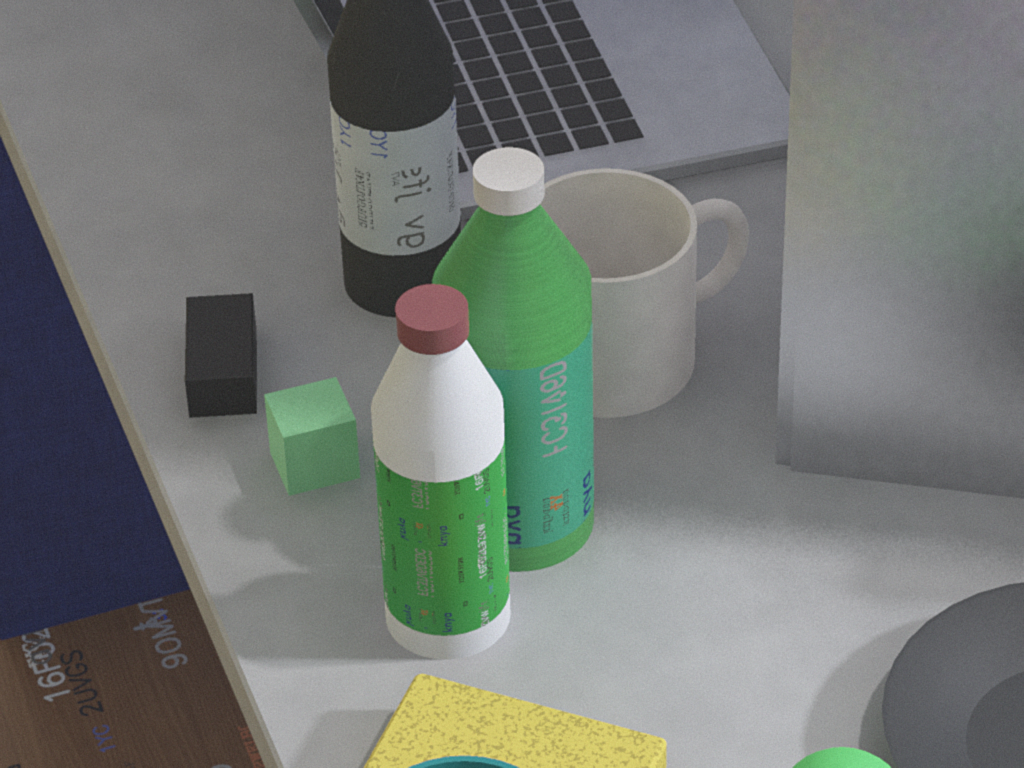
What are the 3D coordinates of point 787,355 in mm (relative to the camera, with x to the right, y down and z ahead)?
(126, -13, 1483)

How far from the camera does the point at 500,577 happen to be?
56.11 inches

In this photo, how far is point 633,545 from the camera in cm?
149.0

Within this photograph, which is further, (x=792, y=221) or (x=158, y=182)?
(x=158, y=182)

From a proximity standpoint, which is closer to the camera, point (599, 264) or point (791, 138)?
point (791, 138)

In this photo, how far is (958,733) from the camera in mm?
1391

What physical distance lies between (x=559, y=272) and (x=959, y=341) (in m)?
0.193

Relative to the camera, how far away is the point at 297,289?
1.634 metres

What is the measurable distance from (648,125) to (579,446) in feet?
1.023

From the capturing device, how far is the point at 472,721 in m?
1.377

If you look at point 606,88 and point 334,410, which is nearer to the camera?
point 334,410

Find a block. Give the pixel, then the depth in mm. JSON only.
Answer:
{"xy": [312, 436], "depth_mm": 1501}

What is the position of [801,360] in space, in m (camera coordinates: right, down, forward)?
(0.132, -0.011, 1.479)

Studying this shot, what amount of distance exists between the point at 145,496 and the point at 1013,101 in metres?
1.240

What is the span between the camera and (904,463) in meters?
1.507

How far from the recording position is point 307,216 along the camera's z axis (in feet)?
5.504

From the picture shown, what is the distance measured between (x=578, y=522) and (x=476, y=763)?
21.4cm

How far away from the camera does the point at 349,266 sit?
1612 millimetres
